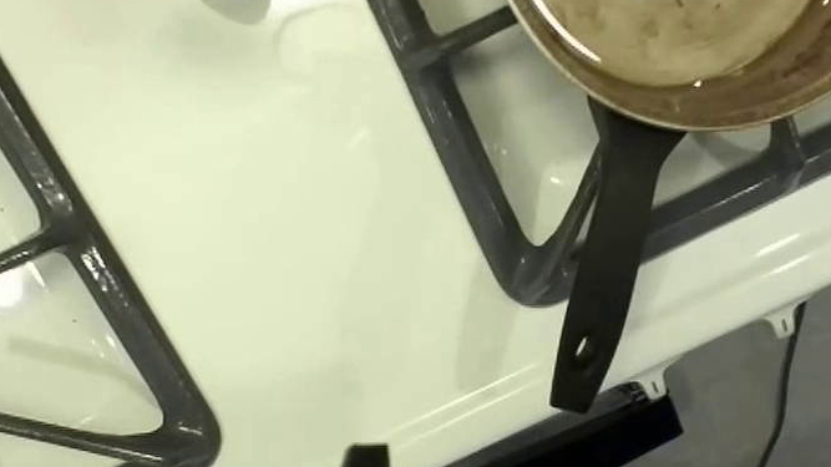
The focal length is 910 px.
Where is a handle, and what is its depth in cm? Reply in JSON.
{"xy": [636, 145], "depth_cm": 31.4}
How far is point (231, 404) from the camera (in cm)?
40.5
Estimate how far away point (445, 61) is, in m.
0.376
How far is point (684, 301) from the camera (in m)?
0.410
